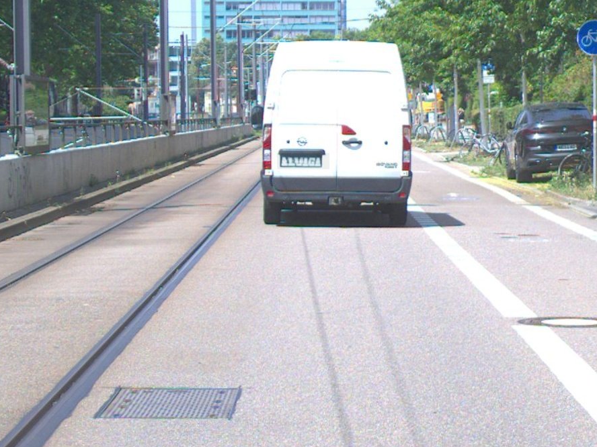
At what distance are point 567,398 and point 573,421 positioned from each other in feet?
3.25

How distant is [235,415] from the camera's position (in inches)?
461

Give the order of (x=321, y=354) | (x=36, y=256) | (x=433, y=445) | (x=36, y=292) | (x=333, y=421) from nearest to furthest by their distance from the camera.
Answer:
(x=433, y=445)
(x=333, y=421)
(x=321, y=354)
(x=36, y=292)
(x=36, y=256)

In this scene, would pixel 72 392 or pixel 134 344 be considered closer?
pixel 72 392

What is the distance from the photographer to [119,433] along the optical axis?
11091 mm

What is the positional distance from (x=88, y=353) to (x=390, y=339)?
7.28 feet

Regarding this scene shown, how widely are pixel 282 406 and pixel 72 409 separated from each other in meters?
1.10

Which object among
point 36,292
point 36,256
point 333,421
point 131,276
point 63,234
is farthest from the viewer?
point 63,234

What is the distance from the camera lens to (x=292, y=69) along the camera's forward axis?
3013 cm

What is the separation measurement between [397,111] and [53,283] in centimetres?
1061

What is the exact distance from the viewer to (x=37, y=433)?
36.4 ft

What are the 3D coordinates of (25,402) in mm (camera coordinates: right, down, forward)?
(-1433, 933, 12184)

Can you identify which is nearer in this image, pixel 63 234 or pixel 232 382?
pixel 232 382

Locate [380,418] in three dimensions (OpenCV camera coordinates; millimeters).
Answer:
(420, 984, 11730)

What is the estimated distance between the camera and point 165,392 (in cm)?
1264

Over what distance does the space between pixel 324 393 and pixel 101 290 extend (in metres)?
7.01

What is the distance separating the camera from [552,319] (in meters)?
17.1

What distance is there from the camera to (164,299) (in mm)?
18834

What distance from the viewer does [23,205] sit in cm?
3188

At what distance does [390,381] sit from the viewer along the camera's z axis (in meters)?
13.1

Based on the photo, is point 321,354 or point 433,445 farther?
point 321,354

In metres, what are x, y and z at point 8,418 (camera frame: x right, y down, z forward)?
(-1.44, 0.96, 11.53)

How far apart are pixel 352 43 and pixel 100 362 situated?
53.3 ft
